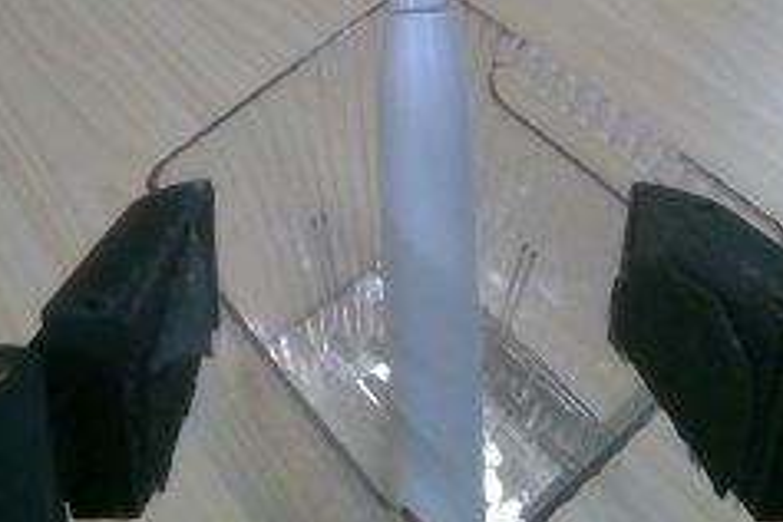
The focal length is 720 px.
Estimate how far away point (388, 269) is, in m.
0.18
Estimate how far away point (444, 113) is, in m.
0.17
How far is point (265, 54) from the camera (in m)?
0.34
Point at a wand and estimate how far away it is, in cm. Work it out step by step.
Position in the image: (424, 216)
Edges: (382, 173), (471, 170)
Apparent span = sqrt((471 - 382)**2 + (173 - 170)**2) = 89 px
Real span ~ 2.1 cm
Distance from the camera = focal length * real span / apparent span = 720 * 2.1 / 89 = 17.0 cm
